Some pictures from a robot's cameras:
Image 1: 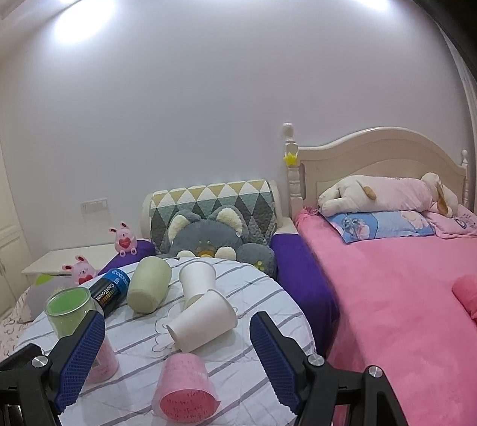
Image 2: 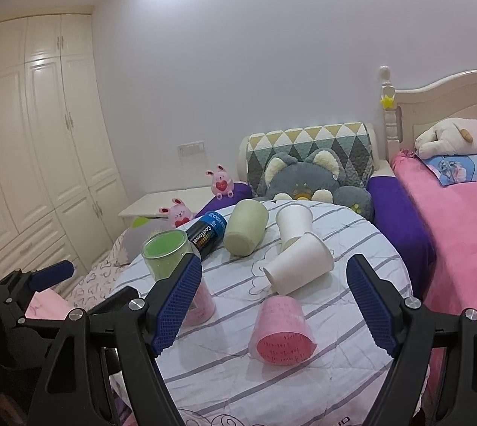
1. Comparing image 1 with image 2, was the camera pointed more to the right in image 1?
Yes.
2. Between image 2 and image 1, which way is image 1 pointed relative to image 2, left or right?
Right.
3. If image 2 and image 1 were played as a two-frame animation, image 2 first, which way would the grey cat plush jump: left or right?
Left.
